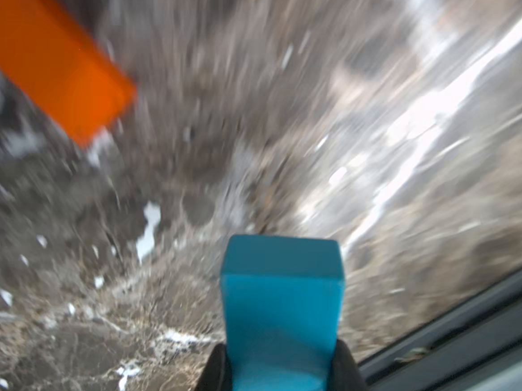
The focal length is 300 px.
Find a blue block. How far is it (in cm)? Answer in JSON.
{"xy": [284, 277], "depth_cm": 6.8}
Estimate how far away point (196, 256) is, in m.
0.15
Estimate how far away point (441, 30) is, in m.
0.12
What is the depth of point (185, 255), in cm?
15.4
